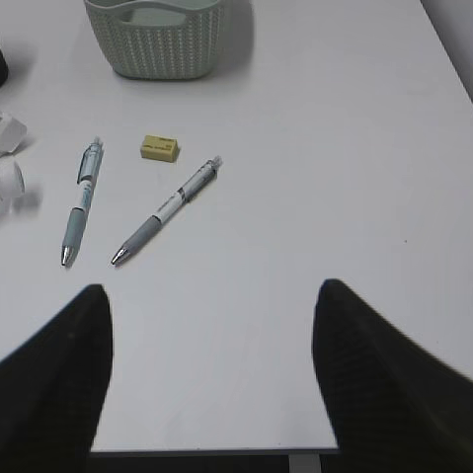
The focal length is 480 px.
### In the camera view, which side of the eraser, left or right, faces toward the gripper?
Right.

### Suppose the image is mirrored so that its top and bottom trade places. Is the eraser then on the left or right side?
Left.

